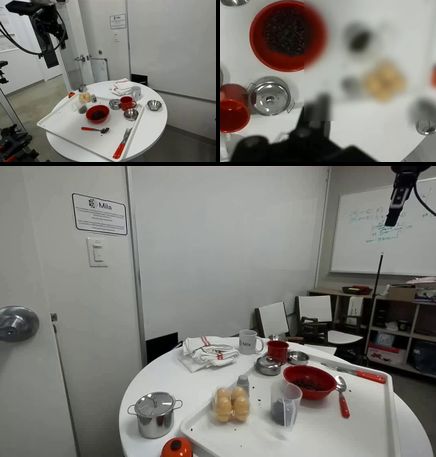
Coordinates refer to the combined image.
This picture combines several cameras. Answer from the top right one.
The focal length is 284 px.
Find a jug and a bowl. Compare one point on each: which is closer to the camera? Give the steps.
Jug: pixel (359, 39), depth ≈ 71.4 cm
Bowl: pixel (258, 31), depth ≈ 62.6 cm
Comparison: 62.6 < 71.4
Answer: bowl
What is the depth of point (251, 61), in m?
0.67
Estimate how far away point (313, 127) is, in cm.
11.9
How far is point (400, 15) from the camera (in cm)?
71.2
